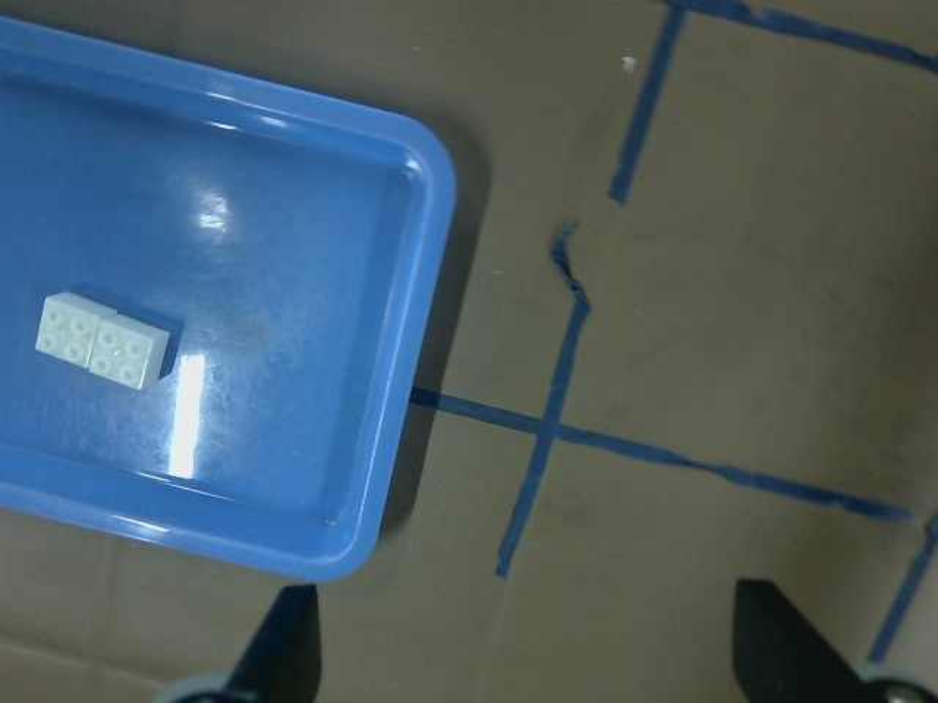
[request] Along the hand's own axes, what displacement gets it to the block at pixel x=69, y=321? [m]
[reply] left by 0.241 m, up by 0.049 m and forward by 0.232 m
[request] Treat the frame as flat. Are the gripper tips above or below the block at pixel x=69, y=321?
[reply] below
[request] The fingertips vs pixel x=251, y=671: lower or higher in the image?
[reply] higher
